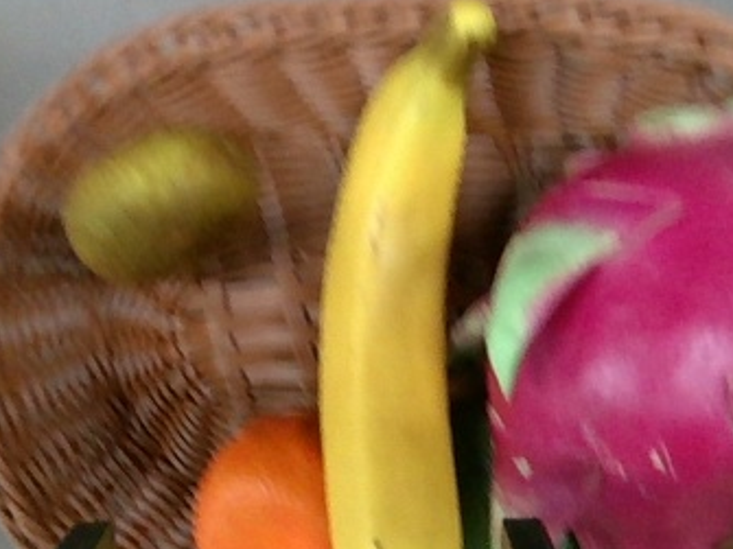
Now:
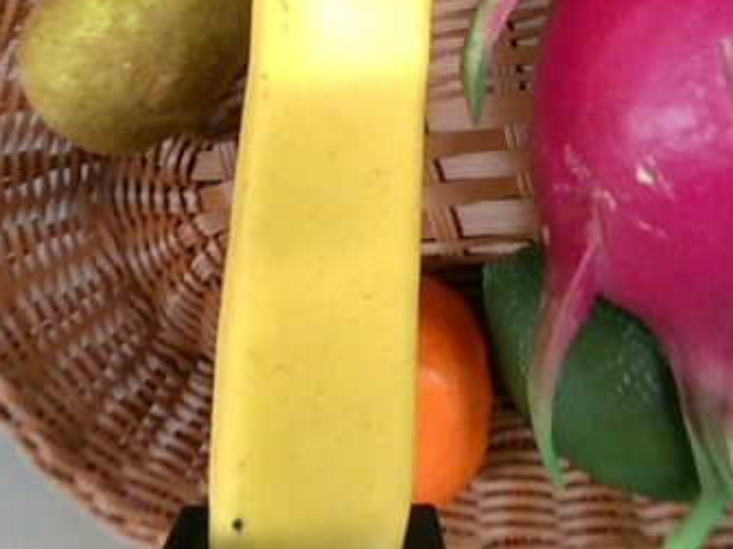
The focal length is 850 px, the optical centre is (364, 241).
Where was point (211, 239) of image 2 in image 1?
[189, 362]
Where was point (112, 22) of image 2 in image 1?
[151, 196]
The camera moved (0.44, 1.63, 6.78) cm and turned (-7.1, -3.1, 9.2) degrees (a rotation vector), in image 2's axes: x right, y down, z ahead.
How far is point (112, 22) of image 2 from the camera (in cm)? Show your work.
Same point in image 1: (151, 196)
Lens distortion: small
With the camera's turn undone = (151, 196) rotated by (7.1, 3.1, -9.2) degrees = (184, 122)
Parallax in y = 122 - 22 = 100 px
Pixels from centre = 122 - 241 = -119 px
Depth = (focal length * move down - pixels from centre * move ahead) / parallax = (850 * 1.63 - (-119) * 6.78) / 100 = (1385.5 - (-806.82)) / 100 = 2192.32 / 100 = 21.9 cm
